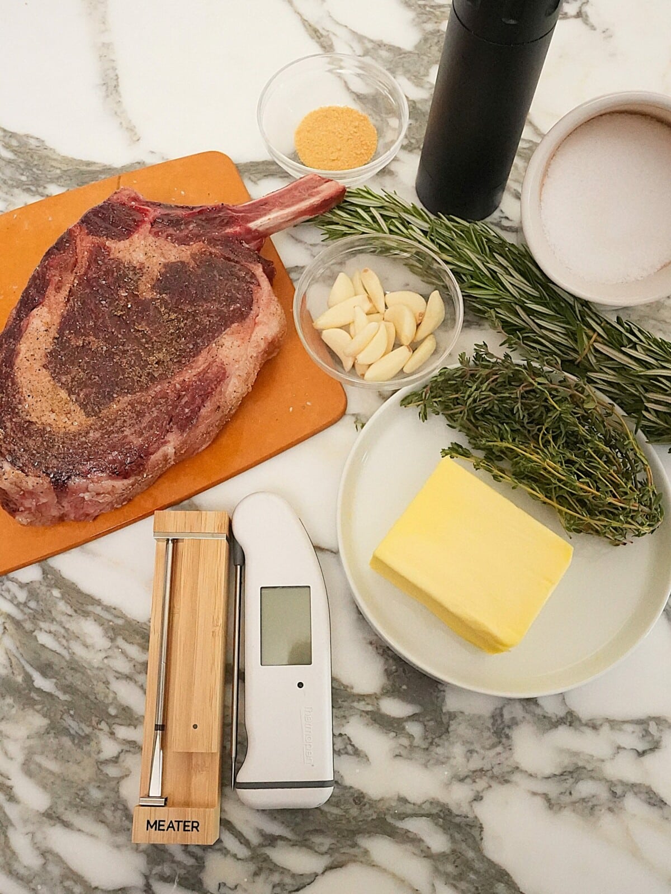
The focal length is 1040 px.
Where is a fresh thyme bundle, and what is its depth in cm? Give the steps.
Location: (548, 442)
Opposite edges: (440, 370), (662, 517)
Apparent size = sqrt((662 - 440)^2 + (517 - 370)^2) = 266 px
Actual size ≈ 12.4 cm
Depth = focal length * actual size / apparent size = 1040 * 12.4 / 266 = 48.5 cm
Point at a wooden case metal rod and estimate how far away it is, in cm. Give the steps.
Location: (183, 682)
Opposite edges: (175, 843), (194, 513)
Apparent size = sqrt((194 - 175)^2 + (843 - 513)^2) = 331 px
Actual size ≈ 15.2 cm
Depth = focal length * actual size / apparent size = 1040 * 15.2 / 331 = 47.8 cm
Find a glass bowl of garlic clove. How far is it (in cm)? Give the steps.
Location: (378, 312)
Opposite edges: (293, 299), (462, 323)
Apparent size = sqrt((462 - 293)^2 + (323 - 299)^2) = 171 px
Actual size ≈ 8.6 cm
Depth = focal length * actual size / apparent size = 1040 * 8.6 / 171 = 52.3 cm
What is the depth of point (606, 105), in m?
0.472
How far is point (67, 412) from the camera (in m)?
0.500
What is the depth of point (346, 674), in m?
0.507
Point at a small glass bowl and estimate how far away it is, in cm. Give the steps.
Location: (393, 278)
Opposite edges: (293, 302), (460, 296)
Apparent size = sqrt((460 - 293)^2 + (302 - 296)^2) = 167 px
Actual size ≈ 8.6 cm
Depth = focal length * actual size / apparent size = 1040 * 8.6 / 167 = 53.6 cm
